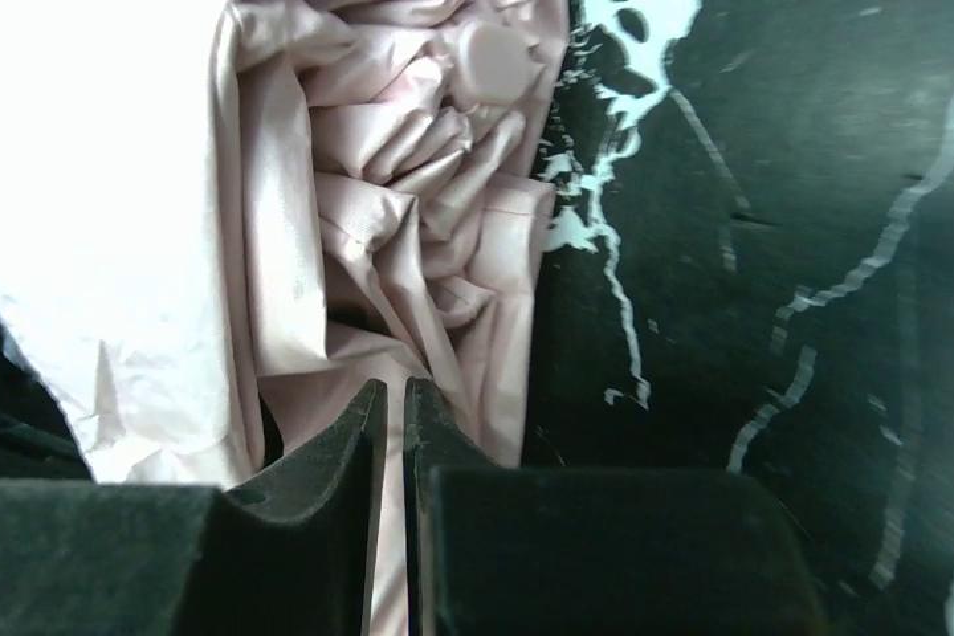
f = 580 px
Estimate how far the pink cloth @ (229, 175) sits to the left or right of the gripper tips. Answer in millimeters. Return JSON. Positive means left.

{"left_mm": 27}

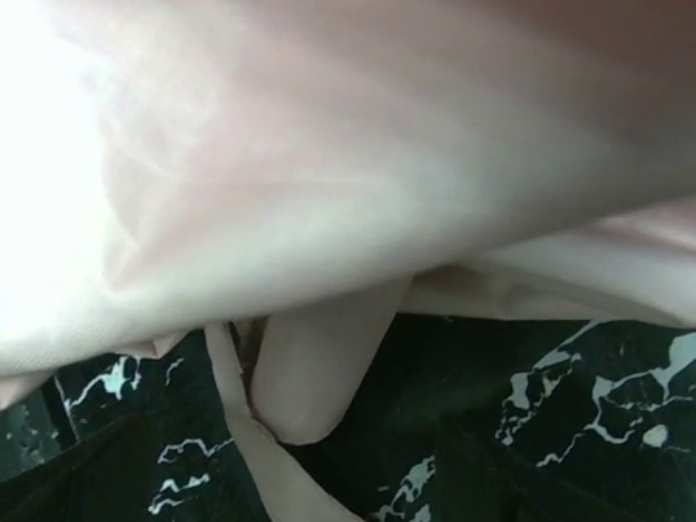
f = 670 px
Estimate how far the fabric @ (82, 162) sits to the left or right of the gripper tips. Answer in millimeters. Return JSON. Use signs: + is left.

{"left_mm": 27}

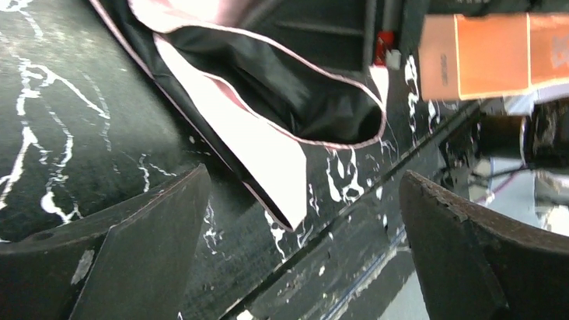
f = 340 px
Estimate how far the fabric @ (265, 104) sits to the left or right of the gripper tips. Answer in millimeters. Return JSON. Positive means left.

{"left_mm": 22}

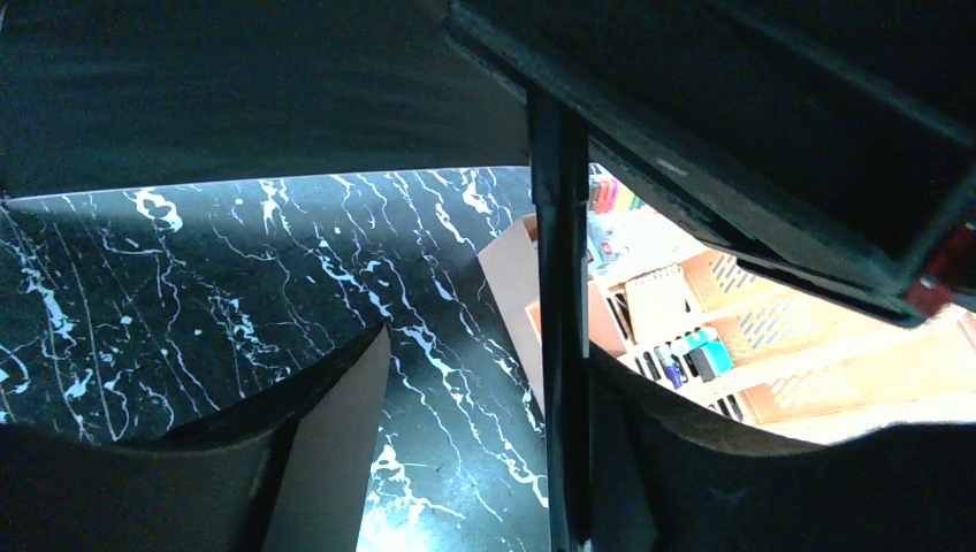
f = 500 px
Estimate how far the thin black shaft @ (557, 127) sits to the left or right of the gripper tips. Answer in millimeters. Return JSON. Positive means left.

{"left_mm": -17}

